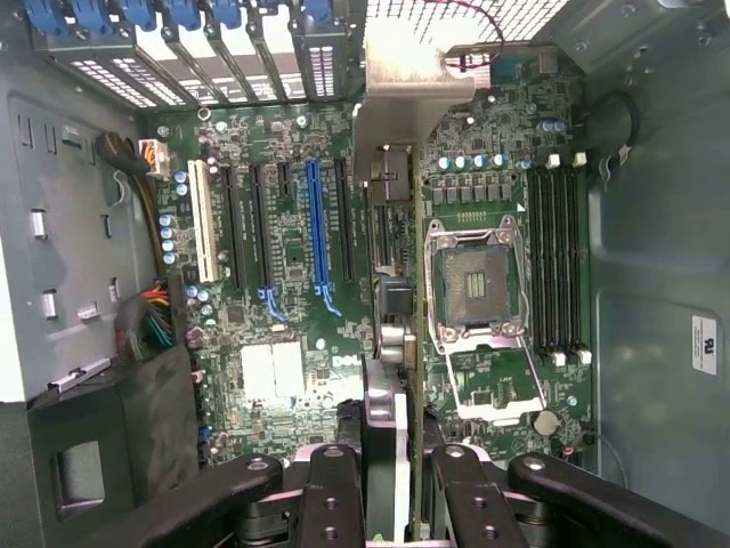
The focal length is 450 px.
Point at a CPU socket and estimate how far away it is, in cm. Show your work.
Pixel: (475, 267)
Edge pixels: (472, 230), (480, 344)
Size in the image = sqrt((480 - 472)**2 + (344 - 230)**2) = 114 px
Physical size ~ 8.5 cm
Distance = focal length * physical size / size in the image = 450 * 8.5 / 114 = 33.6 cm
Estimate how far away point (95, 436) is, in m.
0.21
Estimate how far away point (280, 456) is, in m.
0.34
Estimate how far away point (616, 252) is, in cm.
31.3
